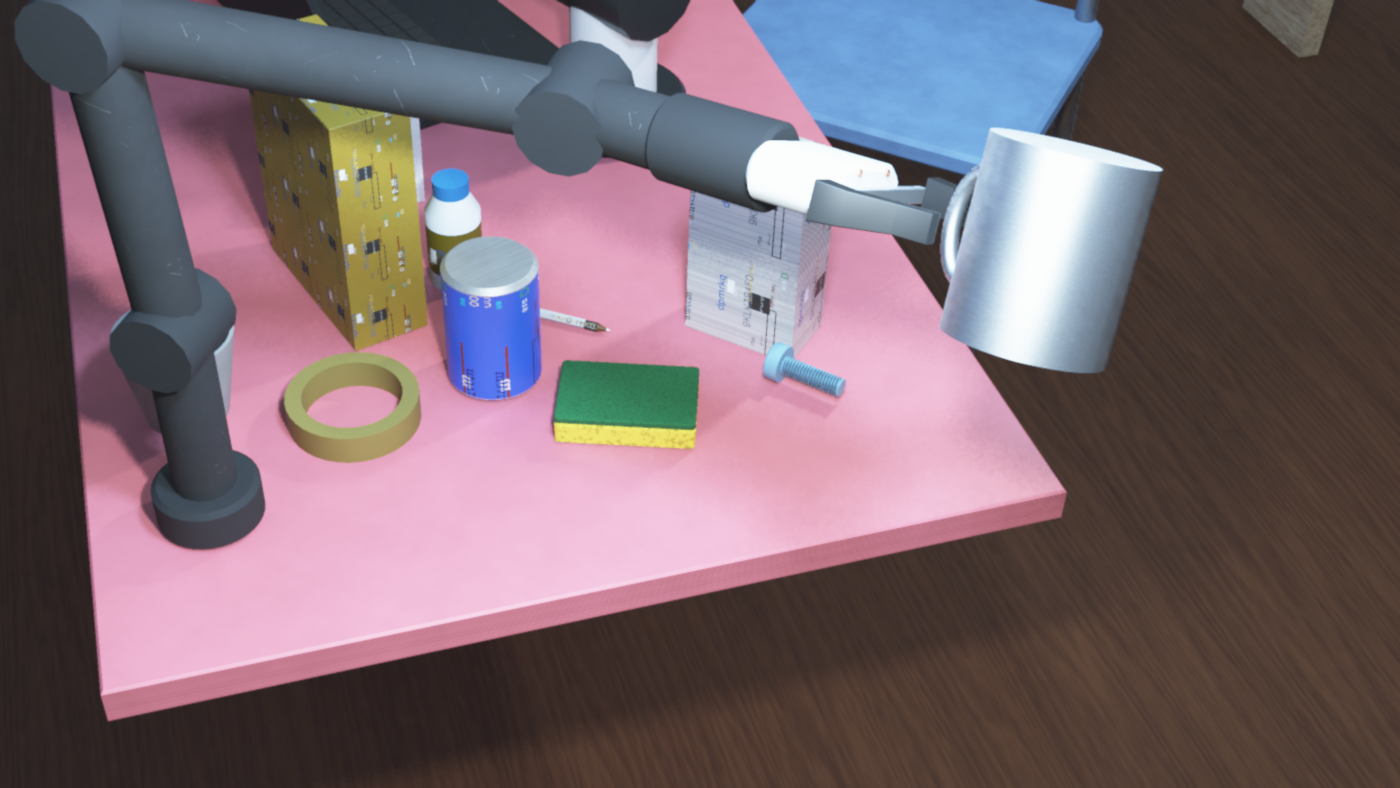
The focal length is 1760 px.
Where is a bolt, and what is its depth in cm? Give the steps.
Location: (799, 371)
Opposite edges: (765, 357), (844, 388)
Size in the image = √((844 − 765)² + (388 − 357)²) = 85 px
Physical size ≈ 6.7 cm
Distance from the camera = focal length × physical size ÷ size in the image = 1760 × 6.7 ÷ 85 = 138.7 cm
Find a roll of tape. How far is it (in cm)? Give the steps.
Location: (359, 437)
Opposite edges: (286, 414), (419, 400)
Size in the image = √((419 − 286)² + (414 − 400)²) = 134 px
Physical size ≈ 9.9 cm
Distance from the camera = focal length × physical size ÷ size in the image = 1760 × 9.9 ÷ 134 = 130.0 cm
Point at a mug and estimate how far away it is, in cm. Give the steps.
Location: (1044, 249)
Opposite edges: (1006, 358), (1068, 141)
Size in the image = √((1068 − 1006)² + (358 − 141)²) = 226 px
Physical size ≈ 11.4 cm
Distance from the camera = focal length × physical size ÷ size in the image = 1760 × 11.4 ÷ 226 = 88.8 cm
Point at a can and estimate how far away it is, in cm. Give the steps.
Location: (491, 317)
Opposite edges: (488, 237), (493, 400)
Size in the image = √((493 − 488)² + (400 − 237)²) = 163 px
Physical size ≈ 12.6 cm
Distance from the camera = focal length × physical size ÷ size in the image = 1760 × 12.6 ÷ 163 = 136.0 cm
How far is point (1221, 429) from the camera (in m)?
2.427
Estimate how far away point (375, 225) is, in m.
1.353
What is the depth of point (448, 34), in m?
1.781
